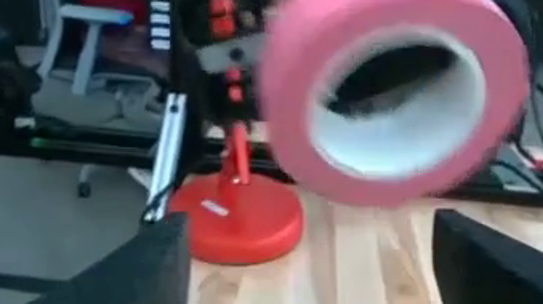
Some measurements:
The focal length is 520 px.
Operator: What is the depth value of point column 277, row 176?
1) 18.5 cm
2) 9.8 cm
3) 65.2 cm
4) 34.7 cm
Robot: 3) 65.2 cm
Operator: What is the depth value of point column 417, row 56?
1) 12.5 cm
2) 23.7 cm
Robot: 1) 12.5 cm
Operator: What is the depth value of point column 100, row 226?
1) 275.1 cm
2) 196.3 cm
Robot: 2) 196.3 cm
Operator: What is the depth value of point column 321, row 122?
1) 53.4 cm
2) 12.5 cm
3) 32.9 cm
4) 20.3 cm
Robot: 2) 12.5 cm
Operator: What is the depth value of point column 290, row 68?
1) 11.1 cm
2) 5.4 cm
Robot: 1) 11.1 cm
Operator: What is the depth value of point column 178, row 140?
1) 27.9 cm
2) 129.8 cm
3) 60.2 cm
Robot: 3) 60.2 cm
